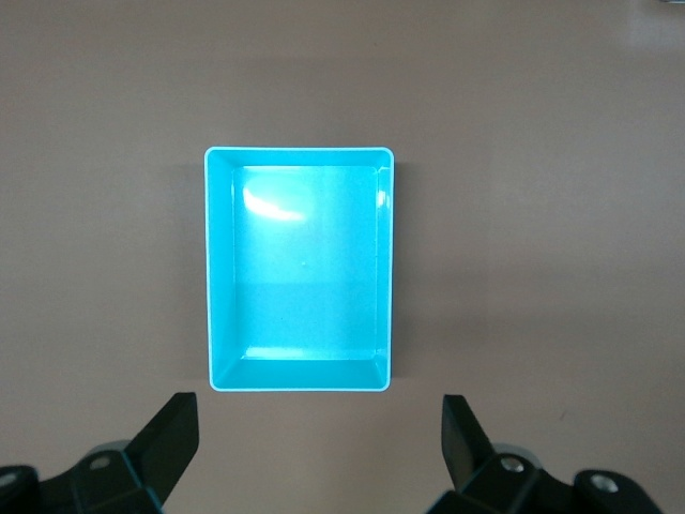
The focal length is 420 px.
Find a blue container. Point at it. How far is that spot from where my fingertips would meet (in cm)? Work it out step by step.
Where the fingertips would meet: pixel (319, 418), depth ~ 16.4 cm
Blue container: pixel (301, 216), depth ~ 63.4 cm
Forward = object depth - fingertip depth = 63.4 - 16.4 = 47.0 cm
Right of the fingertips ~ -5.8 cm
Down from the fingertips ~ -13.0 cm
Total distance = sqrt(forward**2 + right**2 + down**2) = sqrt(47.0**2 + (-5.8)**2 + (-13.0)**2) = 49.1 cm
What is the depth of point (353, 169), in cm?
62.9
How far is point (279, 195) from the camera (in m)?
0.63
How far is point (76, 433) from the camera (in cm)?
65.5
